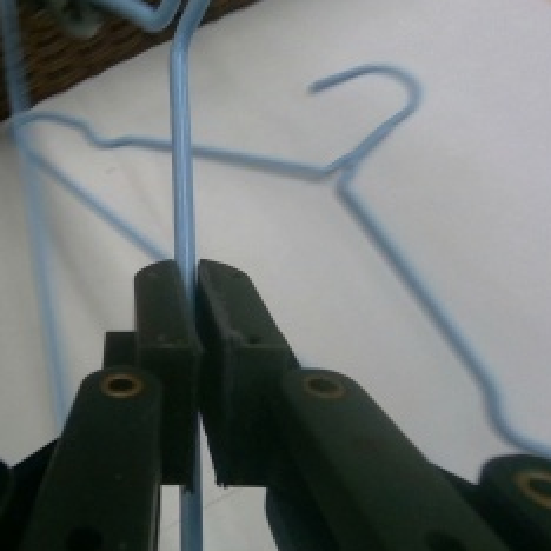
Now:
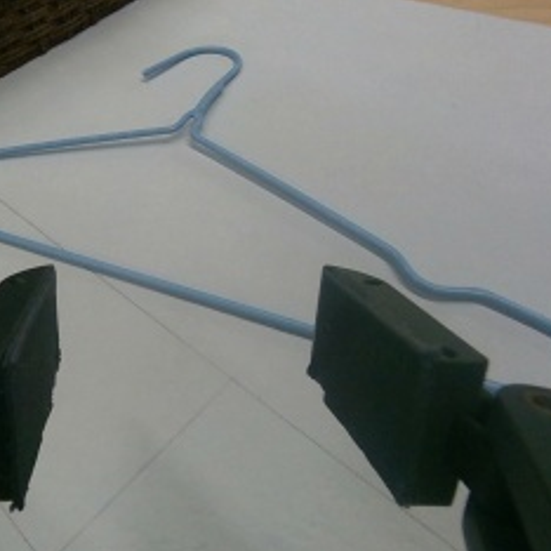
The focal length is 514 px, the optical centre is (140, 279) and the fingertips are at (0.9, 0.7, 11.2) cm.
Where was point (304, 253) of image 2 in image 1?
[406, 352]
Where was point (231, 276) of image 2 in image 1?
[334, 353]
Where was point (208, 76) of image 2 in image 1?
[377, 111]
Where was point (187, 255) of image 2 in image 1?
[300, 317]
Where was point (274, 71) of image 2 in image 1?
[448, 122]
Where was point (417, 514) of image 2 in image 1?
out of view
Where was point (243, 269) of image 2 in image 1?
[347, 349]
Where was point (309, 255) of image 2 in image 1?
[409, 355]
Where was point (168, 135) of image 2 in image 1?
[317, 175]
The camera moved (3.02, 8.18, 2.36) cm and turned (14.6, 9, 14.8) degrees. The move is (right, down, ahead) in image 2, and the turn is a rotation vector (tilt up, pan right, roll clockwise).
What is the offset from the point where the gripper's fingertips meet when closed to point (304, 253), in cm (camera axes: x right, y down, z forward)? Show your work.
Match in image 1: (406, 352)
Lens distortion: small
Corrected for the turn = (406, 352) rotated by (-14.6, -9, -14.8) degrees = (348, 421)
Disparity in y = 421 - 253 = 168 px
Pixels from centre = 421 - 279 = 142 px
Depth = (focal length * move down - pixels from centre * move ahead) / disparity = (514 * 8.18 - 142 * 2.36) / 168 = (4204.52 - 335.12) / 168 = 3869.4 / 168 = 23.0 cm
Right of the camera = (x - centre x) * depth / focal length = (304 - 140) * 23.0 / 514 = 7.3 cm
Down from the camera = (y - centre y) * depth / focal length = (253 - 279) * 23.0 / 514 = -1.2 cm
From the fingertips = (right, down, depth) - fingertips = (7.3, -1.2, 23.0) - (0.9, 0.7, 11.2) = (6.4, -1.9, 11.8) cm
Would closing now pinch that exact spot? no
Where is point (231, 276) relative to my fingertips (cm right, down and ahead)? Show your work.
Match in image 1: (334, 353)
Lens distortion: small
Corrected for the turn = (334, 353) rotated by (-14.6, -9, -14.8) degrees = (284, 442)
Disparity in y = 442 - 276 = 166 px
Pixels from centre = 442 - 279 = 163 px
Depth = (focal length * move down - pixels from centre * move ahead) / disparity = (514 * 8.18 - 163 * 2.36) / 166 = (4204.52 - 384.68) / 166 = 3819.84 / 166 = 23.0 cm
Right of the camera = (x - centre x) * depth / focal length = (231 - 140) * 23.0 / 514 = 4.1 cm
Down from the camera = (y - centre y) * depth / focal length = (276 - 279) * 23.0 / 514 = -0.1 cm
From the fingertips = (right, down, depth) - fingertips = (4.1, -0.1, 23.0) - (0.9, 0.7, 11.2) = (3.2, -0.8, 11.8) cm
Would closing now pinch that exact spot? no
